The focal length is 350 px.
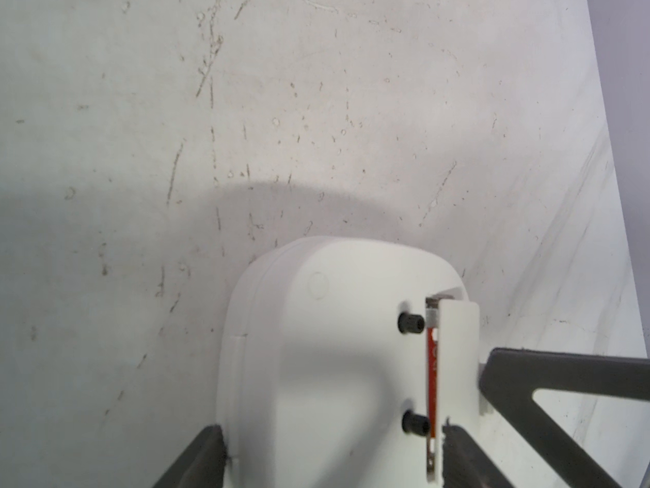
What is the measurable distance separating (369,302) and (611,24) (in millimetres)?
558

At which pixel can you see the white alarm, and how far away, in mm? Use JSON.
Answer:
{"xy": [322, 374], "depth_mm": 94}

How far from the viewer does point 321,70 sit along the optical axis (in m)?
0.156

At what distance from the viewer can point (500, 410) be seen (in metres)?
0.118

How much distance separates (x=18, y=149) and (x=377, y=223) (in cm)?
12.8

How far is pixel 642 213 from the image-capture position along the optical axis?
1.420ft

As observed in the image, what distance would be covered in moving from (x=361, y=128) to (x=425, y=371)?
10.6cm

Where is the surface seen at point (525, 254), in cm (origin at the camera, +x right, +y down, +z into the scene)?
(14.7, 0.7, 24.9)

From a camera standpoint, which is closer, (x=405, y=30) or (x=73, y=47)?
(x=73, y=47)

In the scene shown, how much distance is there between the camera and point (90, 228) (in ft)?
0.332

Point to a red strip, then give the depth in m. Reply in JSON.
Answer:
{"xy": [431, 368], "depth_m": 0.119}

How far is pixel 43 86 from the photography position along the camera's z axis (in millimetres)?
99

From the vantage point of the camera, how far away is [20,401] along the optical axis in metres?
0.089

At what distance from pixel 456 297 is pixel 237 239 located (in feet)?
0.279

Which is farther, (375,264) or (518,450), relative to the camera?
(518,450)

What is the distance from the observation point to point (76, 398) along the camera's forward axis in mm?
95

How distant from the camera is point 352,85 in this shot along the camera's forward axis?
0.166m

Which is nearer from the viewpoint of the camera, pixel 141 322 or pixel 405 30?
pixel 141 322

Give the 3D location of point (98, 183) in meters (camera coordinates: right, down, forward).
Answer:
(-0.065, -0.016, 0.104)
